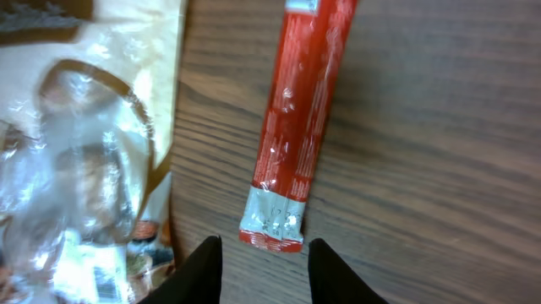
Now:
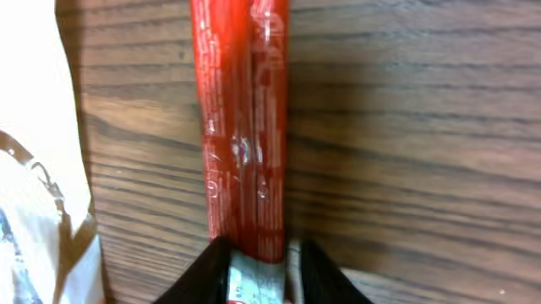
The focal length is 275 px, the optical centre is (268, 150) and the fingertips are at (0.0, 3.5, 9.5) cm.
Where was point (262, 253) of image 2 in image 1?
[294, 193]
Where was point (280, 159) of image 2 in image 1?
[322, 129]
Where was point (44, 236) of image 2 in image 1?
[138, 165]
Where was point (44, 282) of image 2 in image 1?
[135, 196]
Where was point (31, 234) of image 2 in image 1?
[131, 161]
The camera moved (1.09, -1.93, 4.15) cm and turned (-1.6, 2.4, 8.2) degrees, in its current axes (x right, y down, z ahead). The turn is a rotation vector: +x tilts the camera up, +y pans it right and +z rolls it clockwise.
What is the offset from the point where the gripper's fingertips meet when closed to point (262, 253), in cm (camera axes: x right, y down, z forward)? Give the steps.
Same point in image 1: (294, 193)
Lens distortion: small
Without the rotation = (294, 193) rotated by (1.6, -2.4, -8.2) degrees = (288, 182)
Parallax in y = 182 - 253 = -71 px
Pixels from centre = 182 - 150 = 32 px
Depth = (focal length * move down - pixels from centre * move ahead) / parallax = (275 * (-1.93) - 32 * 4.15) / (-71) = (-530.75 - 132.8) / (-71) = -663.55 / (-71) = 9.3 cm
Right of the camera = (x - centre x) * depth / focal length = (262 - 268) * 9.3 / 275 = -0.2 cm
Down from the camera = (y - centre y) * depth / focal length = (253 - 150) * 9.3 / 275 = 3.5 cm
From the fingertips = (right, down, depth) - fingertips = (-0.2, 3.5, 9.3) - (0.0, 3.5, 9.5) = (-0.2, 0.0, -0.2) cm
Would the fingertips close on that exact spot? yes
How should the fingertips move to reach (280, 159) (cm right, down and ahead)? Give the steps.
Same point in image 1: (322, 129)
Lens distortion: small
Without the rotation = (322, 129) rotated by (1.6, -2.4, -8.2) degrees = (306, 115)
Parallax in y = 115 - 159 = -44 px
Pixels from centre = 115 - 150 = -35 px
Depth = (focal length * move down - pixels from centre * move ahead) / parallax = (275 * (-1.93) - (-35) * 4.15) / (-44) = (-530.75 - (-145.25)) / (-44) = -385.5 / (-44) = 8.8 cm
Right of the camera = (x - centre x) * depth / focal length = (280 - 268) * 8.8 / 275 = 0.4 cm
Down from the camera = (y - centre y) * depth / focal length = (159 - 150) * 8.8 / 275 = 0.3 cm
From the fingertips = (right, down, depth) - fingertips = (0.4, 0.3, 8.8) - (0.0, 3.5, 9.5) = (0.4, -3.2, -0.7) cm
Would the fingertips close on that exact spot? no
